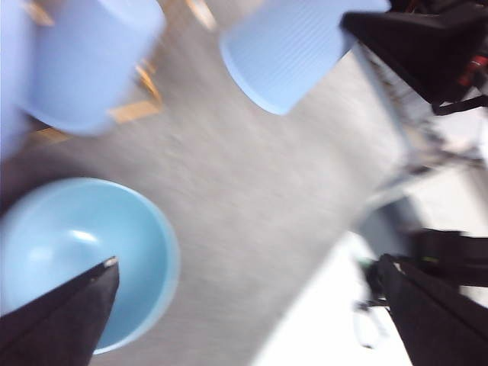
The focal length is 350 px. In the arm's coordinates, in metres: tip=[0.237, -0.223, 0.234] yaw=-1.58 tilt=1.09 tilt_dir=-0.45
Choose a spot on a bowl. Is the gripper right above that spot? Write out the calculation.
Bowl: at (75, 223)
Spot straight below the gripper: (71, 343)
Error right in the picture ≈ -0.027 m
Error up in the picture ≈ 0.081 m
Picture right, in the arm's axes = (cos(yaw), sin(yaw)) = (cos(-1.58), sin(-1.58)) = (-0.009, -1.000)
Picture up, in the arm's axes = (-sin(yaw), cos(yaw)) = (1.000, -0.009)
Move = error right · picture right + error up · picture up = -0.027 · (-0.009, -1.000) + 0.081 · (1.000, -0.009) = (0.081, 0.026) m
Goal = tip + move = (0.237, -0.223) + (0.081, 0.026) = (0.318, -0.197) m
Length of the move = √(0.081² + 0.026²) = 0.085 m
Lined up (within 0.02 m)? 0.085 ≥ 0.02, so no
